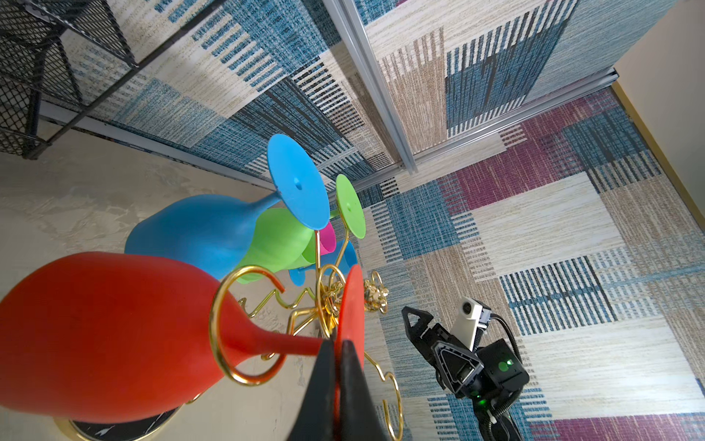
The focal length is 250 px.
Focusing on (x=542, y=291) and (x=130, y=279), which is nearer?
(x=130, y=279)

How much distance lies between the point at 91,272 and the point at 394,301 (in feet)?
2.828

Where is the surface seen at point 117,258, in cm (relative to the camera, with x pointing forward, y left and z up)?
(12.0, 10.7, -2.1)

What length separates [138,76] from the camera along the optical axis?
348 mm

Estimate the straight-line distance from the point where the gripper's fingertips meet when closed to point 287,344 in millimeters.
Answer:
29

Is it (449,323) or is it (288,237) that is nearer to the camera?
(288,237)

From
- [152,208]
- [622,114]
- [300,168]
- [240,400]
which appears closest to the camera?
[300,168]

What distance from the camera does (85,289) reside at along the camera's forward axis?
10.2 centimetres

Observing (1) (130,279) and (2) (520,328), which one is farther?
(2) (520,328)

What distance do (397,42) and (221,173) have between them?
444mm

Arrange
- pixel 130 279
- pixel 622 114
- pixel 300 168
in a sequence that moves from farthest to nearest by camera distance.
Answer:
pixel 622 114 → pixel 300 168 → pixel 130 279

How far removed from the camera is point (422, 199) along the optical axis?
86.8 centimetres

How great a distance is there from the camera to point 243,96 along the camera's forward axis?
0.434 meters

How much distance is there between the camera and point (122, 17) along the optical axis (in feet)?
0.931

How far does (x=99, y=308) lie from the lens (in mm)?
99

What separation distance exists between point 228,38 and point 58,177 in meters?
0.269

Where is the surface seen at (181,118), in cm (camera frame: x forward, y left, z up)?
(43.4, 27.6, 15.5)

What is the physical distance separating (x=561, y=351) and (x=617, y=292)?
7.77 inches

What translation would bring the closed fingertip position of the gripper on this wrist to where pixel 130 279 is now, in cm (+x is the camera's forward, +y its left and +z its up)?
(1.5, 9.1, 2.3)

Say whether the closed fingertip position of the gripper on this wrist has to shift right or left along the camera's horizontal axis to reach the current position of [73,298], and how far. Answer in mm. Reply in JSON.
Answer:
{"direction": "left", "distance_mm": 107}

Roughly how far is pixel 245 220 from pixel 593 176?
91.6cm

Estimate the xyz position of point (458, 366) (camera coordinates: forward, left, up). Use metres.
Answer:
(0.405, -0.198, -0.237)

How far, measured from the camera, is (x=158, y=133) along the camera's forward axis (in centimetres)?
44.7

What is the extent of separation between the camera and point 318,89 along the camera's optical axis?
1.534ft

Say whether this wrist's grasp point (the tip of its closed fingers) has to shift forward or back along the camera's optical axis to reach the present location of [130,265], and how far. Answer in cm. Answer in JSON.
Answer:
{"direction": "forward", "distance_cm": 2.1}

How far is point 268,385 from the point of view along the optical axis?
0.483 metres

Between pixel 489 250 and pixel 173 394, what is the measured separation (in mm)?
848
